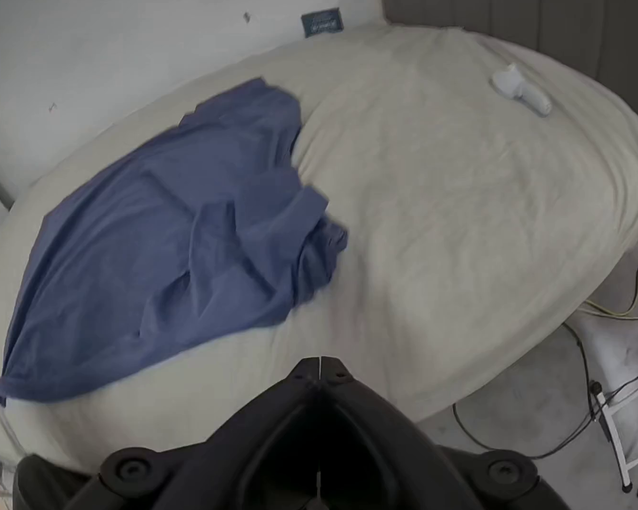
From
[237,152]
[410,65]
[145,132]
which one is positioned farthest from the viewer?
[145,132]

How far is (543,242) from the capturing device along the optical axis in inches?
7.28

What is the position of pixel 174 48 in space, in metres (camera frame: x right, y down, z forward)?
(-0.599, -0.844, 0.789)

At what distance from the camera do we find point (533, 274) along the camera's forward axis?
0.176 metres

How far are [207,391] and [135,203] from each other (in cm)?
27.6

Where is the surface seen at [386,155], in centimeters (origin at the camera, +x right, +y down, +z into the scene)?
(7.4, -11.0, 27.9)

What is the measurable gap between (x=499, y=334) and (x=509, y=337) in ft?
0.045

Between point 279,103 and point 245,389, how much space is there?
0.415m

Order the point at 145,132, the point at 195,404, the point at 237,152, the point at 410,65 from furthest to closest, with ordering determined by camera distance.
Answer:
the point at 145,132, the point at 410,65, the point at 237,152, the point at 195,404

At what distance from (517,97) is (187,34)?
3.821ft

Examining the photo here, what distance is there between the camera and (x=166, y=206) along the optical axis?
0.298m

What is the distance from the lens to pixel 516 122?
28.2cm

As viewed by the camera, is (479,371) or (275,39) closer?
(479,371)

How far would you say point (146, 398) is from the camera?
0.180m

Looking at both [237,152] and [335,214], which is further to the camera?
[237,152]

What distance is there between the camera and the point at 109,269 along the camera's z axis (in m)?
0.258

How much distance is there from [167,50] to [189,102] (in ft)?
1.864

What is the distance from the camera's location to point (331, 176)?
0.896 ft

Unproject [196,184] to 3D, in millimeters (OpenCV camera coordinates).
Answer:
(-152, -87, 307)

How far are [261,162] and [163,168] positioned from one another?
0.164 m

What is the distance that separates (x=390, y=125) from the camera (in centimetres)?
31.3

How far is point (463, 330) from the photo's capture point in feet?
0.577

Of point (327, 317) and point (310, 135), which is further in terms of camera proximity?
point (310, 135)
